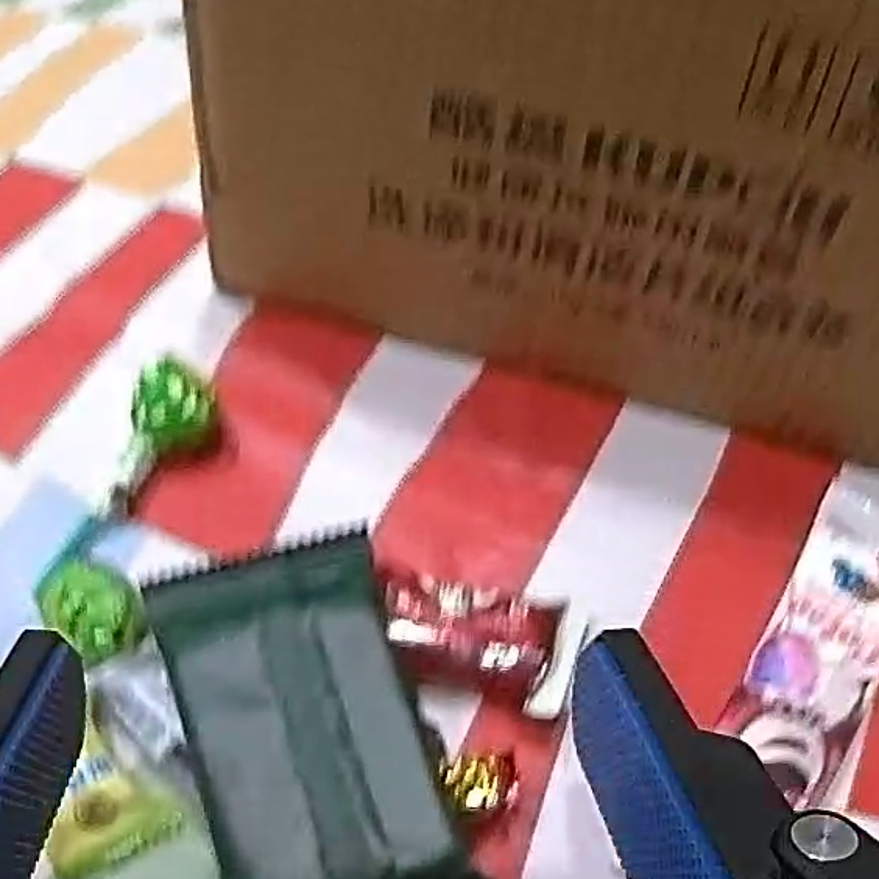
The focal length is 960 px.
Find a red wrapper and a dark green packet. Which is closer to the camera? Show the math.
Red wrapper: at (471, 624), depth ~ 21.5 cm
Dark green packet: at (306, 745), depth ~ 18.4 cm
Comparison: 18.4 < 21.5
Closer to the camera: dark green packet
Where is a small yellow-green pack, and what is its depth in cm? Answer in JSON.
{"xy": [114, 815], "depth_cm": 19.4}
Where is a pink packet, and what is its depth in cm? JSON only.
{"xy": [837, 635], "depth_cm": 21.7}
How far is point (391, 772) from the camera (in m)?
0.18
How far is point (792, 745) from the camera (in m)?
0.20
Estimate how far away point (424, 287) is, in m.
0.27
